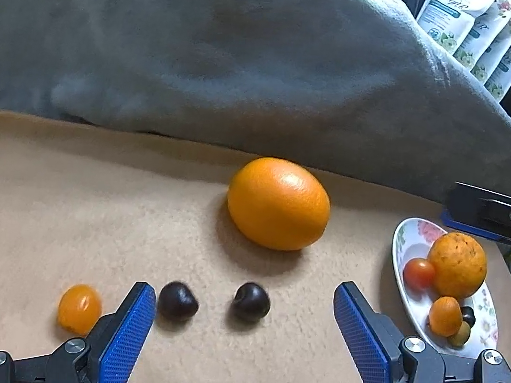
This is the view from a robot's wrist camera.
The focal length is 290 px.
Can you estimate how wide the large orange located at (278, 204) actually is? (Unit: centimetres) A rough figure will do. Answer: 7 cm
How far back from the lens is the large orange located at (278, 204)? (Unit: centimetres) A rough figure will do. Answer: 19 cm
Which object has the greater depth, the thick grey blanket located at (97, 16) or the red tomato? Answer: The red tomato
